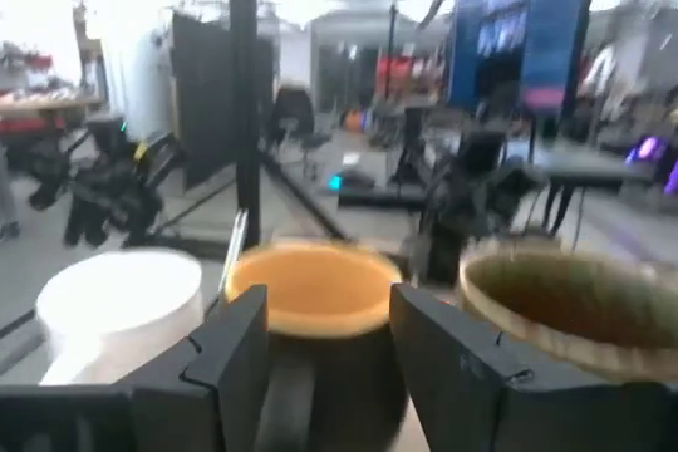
left/right shift for the white mug - 110 mm to the left
the white mug camera distance - 235 mm
